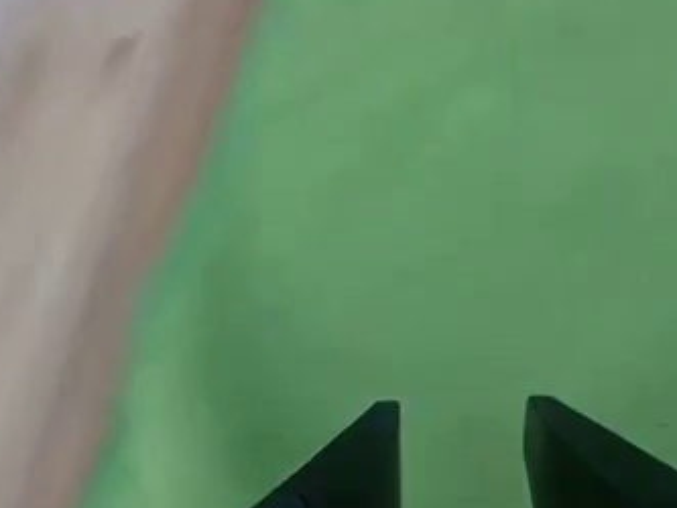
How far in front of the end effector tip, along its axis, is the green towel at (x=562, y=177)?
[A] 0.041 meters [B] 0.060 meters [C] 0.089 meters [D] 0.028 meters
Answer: B
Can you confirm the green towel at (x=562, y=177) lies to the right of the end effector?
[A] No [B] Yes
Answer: B
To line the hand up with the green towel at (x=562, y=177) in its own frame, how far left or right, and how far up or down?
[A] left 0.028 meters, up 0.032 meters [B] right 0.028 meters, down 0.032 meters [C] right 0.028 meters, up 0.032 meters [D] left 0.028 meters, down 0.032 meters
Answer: C
